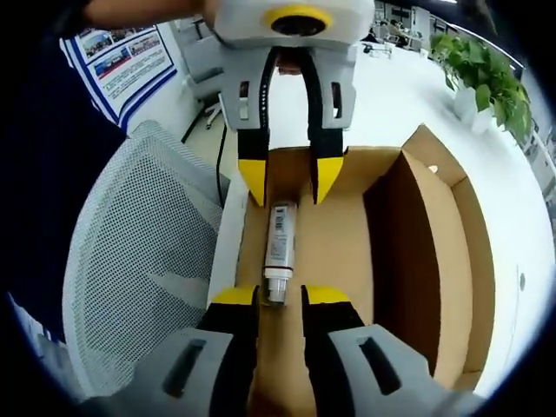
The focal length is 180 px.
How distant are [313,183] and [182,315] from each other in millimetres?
227

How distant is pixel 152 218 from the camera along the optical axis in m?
0.193

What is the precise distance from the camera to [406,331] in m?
0.107

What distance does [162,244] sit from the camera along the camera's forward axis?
0.653 feet

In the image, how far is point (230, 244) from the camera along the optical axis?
23.1cm

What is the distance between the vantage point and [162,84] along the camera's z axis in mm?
1219

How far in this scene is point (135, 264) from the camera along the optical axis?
0.528ft

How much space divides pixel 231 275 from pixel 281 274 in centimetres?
7.4

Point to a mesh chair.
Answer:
(139,287)

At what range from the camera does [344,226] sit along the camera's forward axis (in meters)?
0.215

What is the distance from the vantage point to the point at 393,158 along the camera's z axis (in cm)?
16.3

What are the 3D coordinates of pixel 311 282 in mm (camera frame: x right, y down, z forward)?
(36, 86, 188)

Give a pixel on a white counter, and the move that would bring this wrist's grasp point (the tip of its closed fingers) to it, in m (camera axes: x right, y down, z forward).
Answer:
(395, 91), offset (0.333, -0.391, 0.252)

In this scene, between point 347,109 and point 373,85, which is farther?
point 373,85

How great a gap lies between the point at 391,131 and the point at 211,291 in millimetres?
411

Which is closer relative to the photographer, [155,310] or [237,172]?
[155,310]

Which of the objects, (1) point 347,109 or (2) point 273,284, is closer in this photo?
(1) point 347,109

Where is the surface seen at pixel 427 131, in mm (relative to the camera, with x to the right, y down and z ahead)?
(155, -77, 131)

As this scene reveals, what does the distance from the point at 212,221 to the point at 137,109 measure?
5.080ft
